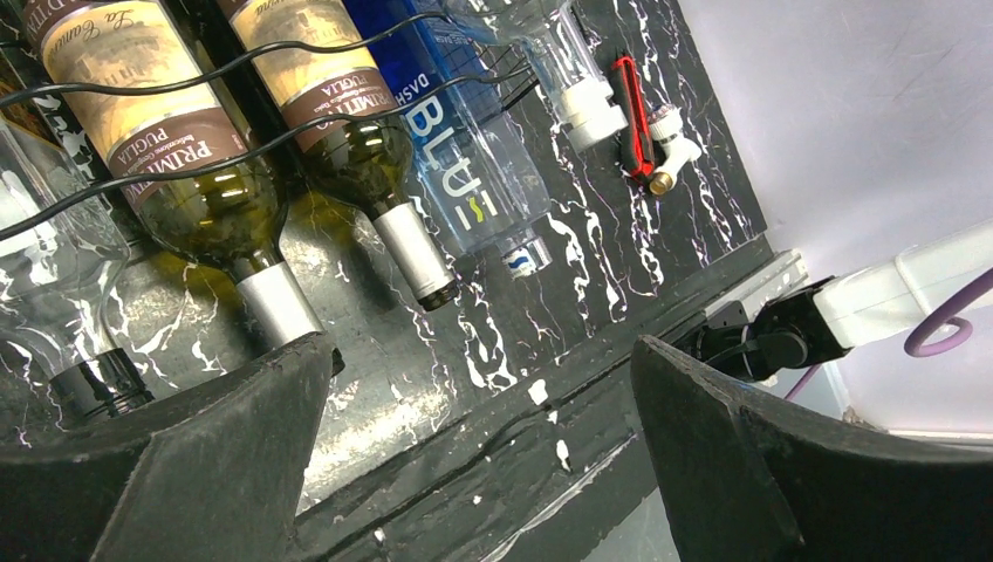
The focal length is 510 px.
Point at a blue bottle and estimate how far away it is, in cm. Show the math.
Pixel: (477, 172)
Endpoints: (418, 172), (516, 130)
Apparent size = sqrt((516 - 418)^2 + (172 - 130)^2) = 107 px
Actual size: about 7.7 cm
Depth = focal length * actual size / apparent size = 510 * 7.7 / 107 = 36.7 cm
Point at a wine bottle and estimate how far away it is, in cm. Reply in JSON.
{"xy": [111, 43], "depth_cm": 23.0}
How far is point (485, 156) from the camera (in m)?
0.340
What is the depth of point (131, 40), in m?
0.233
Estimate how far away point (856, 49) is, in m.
0.589
